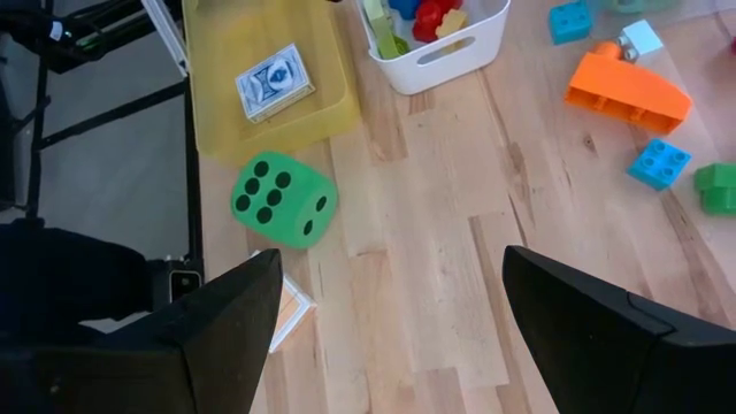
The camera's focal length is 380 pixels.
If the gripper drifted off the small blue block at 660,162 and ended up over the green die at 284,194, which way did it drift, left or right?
left
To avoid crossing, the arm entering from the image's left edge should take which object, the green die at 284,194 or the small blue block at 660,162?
the green die
